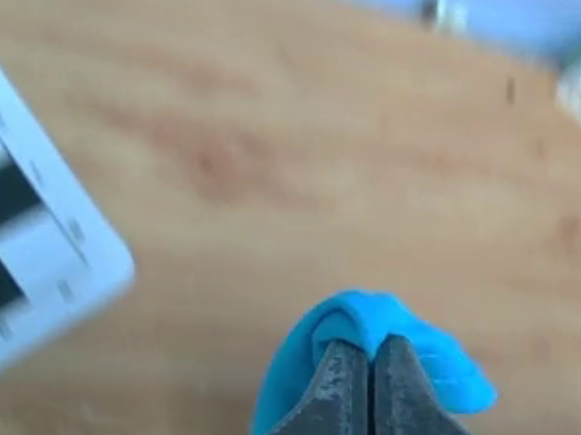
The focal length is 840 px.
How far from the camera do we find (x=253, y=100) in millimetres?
564

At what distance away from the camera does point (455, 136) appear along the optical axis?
634 millimetres

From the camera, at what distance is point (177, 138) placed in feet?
1.738

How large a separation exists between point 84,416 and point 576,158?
44.9cm

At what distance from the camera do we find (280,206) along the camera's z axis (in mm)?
548

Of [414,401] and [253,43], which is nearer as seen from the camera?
[414,401]

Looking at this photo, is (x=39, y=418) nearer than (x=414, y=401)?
No

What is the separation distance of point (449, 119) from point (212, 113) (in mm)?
193

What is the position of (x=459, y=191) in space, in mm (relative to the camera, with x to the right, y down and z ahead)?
(127, -19, 619)

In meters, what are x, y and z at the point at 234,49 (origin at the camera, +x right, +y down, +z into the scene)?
(-0.035, -0.111, 0.569)

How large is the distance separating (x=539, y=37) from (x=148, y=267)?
16.08 inches

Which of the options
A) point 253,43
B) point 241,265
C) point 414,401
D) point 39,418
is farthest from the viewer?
point 253,43

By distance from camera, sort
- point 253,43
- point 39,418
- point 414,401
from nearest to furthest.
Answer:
1. point 414,401
2. point 39,418
3. point 253,43

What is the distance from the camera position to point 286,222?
1.788 ft

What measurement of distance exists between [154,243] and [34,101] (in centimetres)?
10.5

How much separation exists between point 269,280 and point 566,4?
1.169 ft

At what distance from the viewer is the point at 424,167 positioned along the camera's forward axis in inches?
24.08

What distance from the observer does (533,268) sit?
2.065 feet

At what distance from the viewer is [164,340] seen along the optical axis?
48.5 centimetres

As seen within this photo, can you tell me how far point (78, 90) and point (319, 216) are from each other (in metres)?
0.167

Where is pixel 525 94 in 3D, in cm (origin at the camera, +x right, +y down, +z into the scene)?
(19.6, -10.2, 68.4)

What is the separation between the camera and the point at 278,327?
52.0cm
